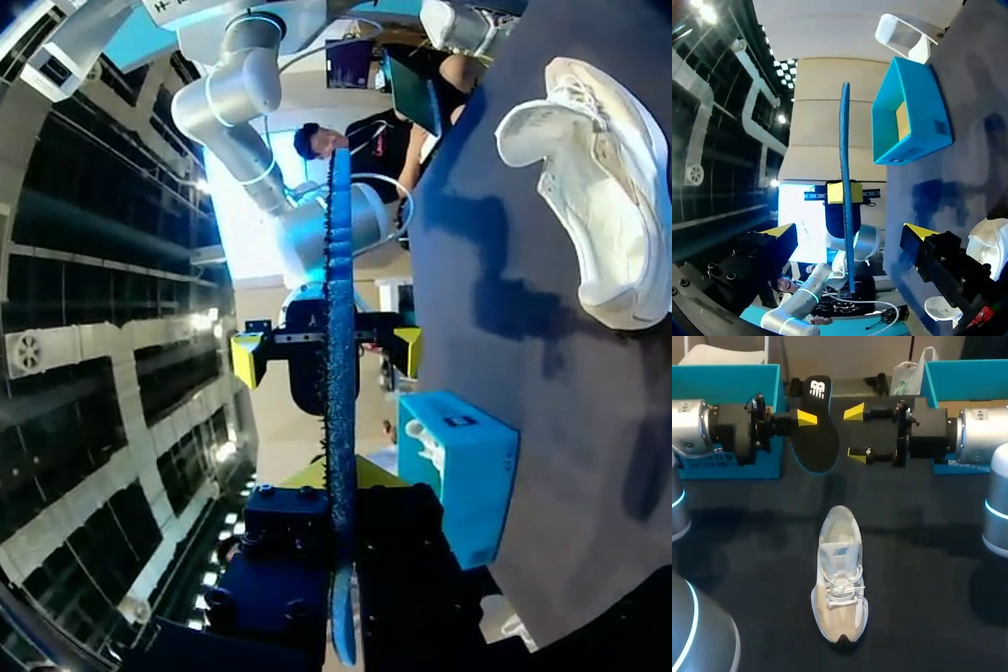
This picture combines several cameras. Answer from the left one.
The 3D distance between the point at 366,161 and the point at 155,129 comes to 520.6 centimetres.
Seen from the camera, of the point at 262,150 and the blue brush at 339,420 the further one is the point at 262,150.
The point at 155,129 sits 372.4 centimetres from the camera.
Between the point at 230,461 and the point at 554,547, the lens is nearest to the point at 554,547.
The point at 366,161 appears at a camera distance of 129.4 centimetres.
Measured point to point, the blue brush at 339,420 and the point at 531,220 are 43.5 centimetres apart.
